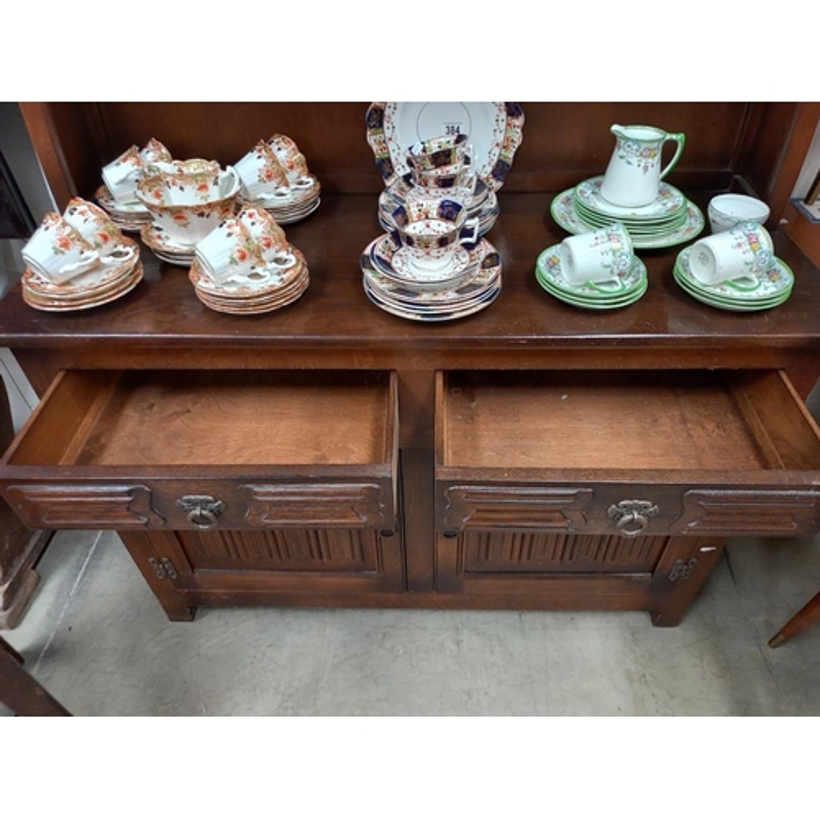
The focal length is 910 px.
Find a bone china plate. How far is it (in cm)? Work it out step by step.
Position in the image: (441, 122)
Endpoints: (368, 130), (522, 135)
Span in the image = √((522 − 368)² + (135 − 130)²) = 154 px
Actual span ≈ 22.0 cm
Distance from the camera = focal length × actual span / span in the image = 910 × 22.0 / 154 = 130.0 cm
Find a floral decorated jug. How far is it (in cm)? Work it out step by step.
Position in the image: (638, 164)
Endpoints: (615, 204), (658, 128)
Span in the image = √((658 − 615)² + (204 − 128)²) = 87 px
Actual span ≈ 11.7 cm
Distance from the camera = focal length × actual span / span in the image = 910 × 11.7 / 87 = 122.4 cm
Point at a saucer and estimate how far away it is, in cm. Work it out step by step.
Position in the image: (587, 289)
Endpoints: (537, 273), (640, 287)
Span in the image = √((640 − 537)² + (287 − 273)²) = 104 px
Actual span ≈ 13.6 cm
Distance from the camera = focal length × actual span / span in the image = 910 × 13.6 / 104 = 119.0 cm
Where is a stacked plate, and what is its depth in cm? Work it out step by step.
Position in the image: (635, 220)
Endpoints: (551, 205), (702, 223)
Span in the image = √((702 − 551)² + (223 − 205)²) = 152 px
Actual span ≈ 21.2 cm
Distance from the camera = focal length × actual span / span in the image = 910 × 21.2 / 152 = 126.9 cm
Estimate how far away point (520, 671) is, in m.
1.467
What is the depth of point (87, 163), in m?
1.332
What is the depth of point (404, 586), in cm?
146.7
